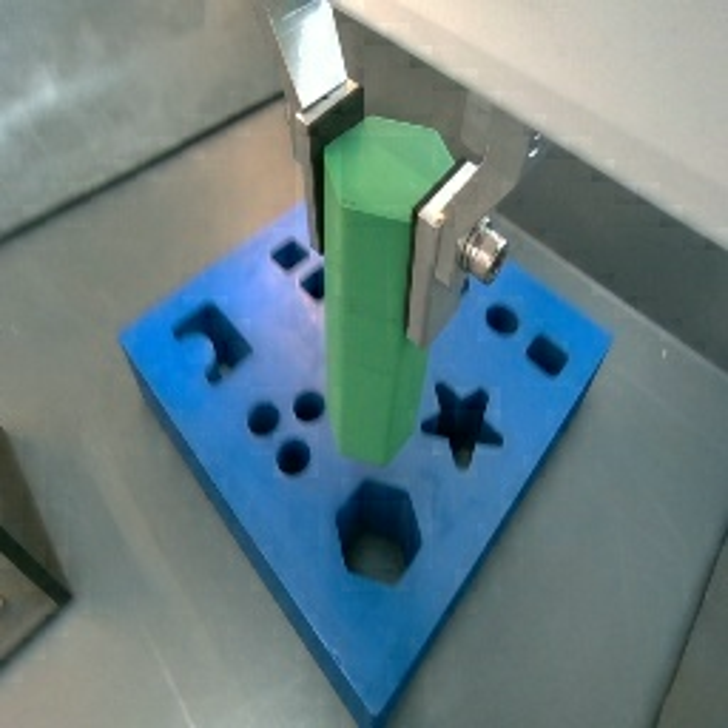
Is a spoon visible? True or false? false
